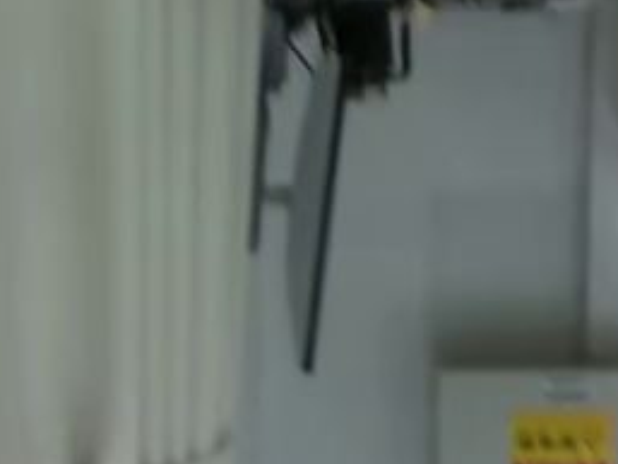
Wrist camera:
Need the closer of the spot at pixel (193, 349) and the spot at pixel (431, 121) to the camera.
a) the spot at pixel (431, 121) b) the spot at pixel (193, 349)
b
Are the camera and the spot at pixel (607, 366) separated by more than 15 ft?
a) No b) Yes
a
What depth would a depth sensor at the camera report for the spot at pixel (611, 344)?
a) 17.1 ft b) 9.1 ft
b
What depth would a depth sensor at the camera report for the spot at pixel (438, 371)?
a) 19.7 ft b) 9.2 ft
b
